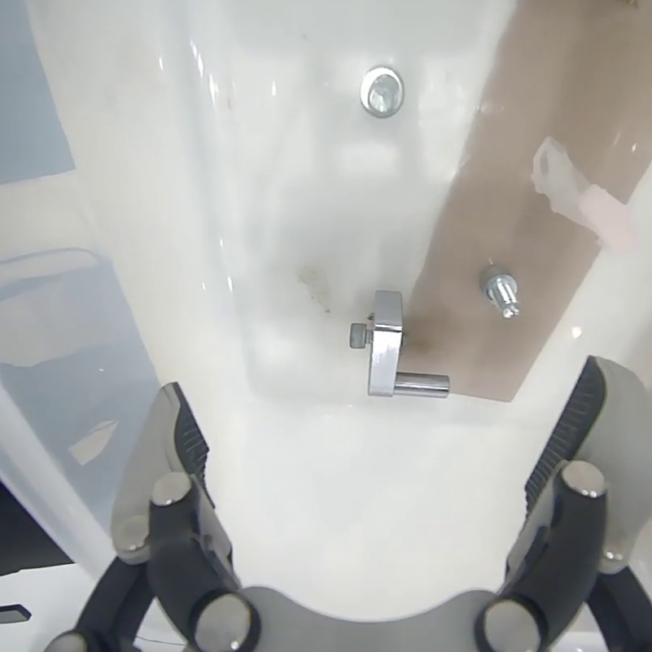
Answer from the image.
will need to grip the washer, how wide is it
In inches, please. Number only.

0.5

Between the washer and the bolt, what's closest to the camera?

washer

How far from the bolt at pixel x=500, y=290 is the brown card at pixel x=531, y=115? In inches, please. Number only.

2.2

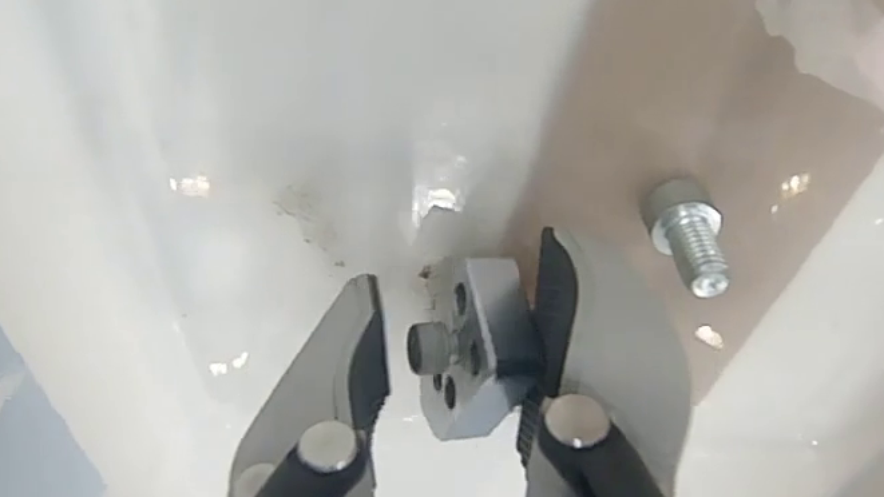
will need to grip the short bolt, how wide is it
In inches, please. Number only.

0.5

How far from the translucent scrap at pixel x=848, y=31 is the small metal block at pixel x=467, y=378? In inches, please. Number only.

3.3

